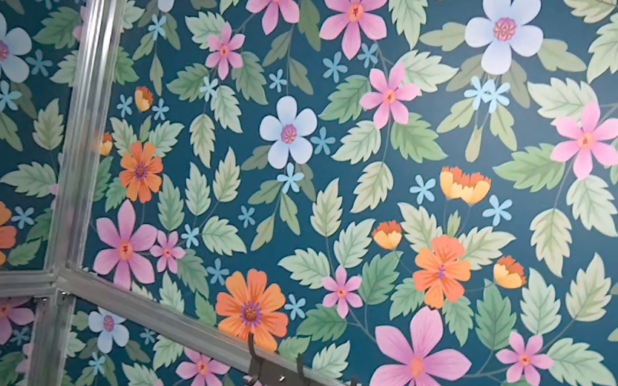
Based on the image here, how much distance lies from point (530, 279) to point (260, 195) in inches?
14.89

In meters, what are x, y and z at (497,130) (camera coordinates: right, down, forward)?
(0.218, -0.066, 0.563)

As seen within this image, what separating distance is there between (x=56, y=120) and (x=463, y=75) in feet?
2.013

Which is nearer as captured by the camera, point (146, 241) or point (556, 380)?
point (556, 380)

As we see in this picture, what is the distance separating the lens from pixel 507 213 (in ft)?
1.785

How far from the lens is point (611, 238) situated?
48.4 cm

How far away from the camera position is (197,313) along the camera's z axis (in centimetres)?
75.5

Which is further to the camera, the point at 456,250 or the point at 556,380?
the point at 456,250

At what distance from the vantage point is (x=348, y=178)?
0.653 m

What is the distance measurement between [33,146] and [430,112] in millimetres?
591

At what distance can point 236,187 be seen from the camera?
0.740 meters

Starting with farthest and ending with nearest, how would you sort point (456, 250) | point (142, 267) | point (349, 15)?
1. point (142, 267)
2. point (349, 15)
3. point (456, 250)

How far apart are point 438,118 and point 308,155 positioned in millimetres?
179

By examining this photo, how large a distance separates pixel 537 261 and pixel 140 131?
24.20 inches

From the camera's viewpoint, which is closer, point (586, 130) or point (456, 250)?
point (586, 130)

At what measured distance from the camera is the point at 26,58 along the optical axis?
0.799 m

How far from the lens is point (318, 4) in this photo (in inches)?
27.46

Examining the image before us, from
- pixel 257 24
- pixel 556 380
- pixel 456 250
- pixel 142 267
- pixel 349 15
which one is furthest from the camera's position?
pixel 142 267

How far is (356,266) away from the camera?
63.5cm

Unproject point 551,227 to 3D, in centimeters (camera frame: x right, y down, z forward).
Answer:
(26.8, 3.4, 51.7)

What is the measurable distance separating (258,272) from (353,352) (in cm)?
17.5

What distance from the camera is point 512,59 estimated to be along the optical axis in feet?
1.853

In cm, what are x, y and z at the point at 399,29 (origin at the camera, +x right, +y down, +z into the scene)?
(11.6, -18.3, 63.8)
